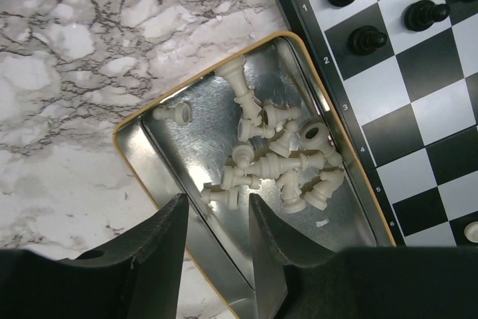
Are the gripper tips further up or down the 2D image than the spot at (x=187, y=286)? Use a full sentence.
In the 2D image, the gripper tips appear further up.
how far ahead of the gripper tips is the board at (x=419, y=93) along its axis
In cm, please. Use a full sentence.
Projected onto the approach axis, the distance from the fingertips to the board comes to 6.1 cm.
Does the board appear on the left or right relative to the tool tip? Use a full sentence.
Horizontally, the board is offset from the gripper to the right.
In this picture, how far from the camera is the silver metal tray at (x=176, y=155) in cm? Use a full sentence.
Measured from the camera, the silver metal tray is 21.2 cm away.
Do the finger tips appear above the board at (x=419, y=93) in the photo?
No.
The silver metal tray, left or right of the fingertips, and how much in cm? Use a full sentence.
The lateral move that lines the hand up with the silver metal tray is 3.3 cm left.
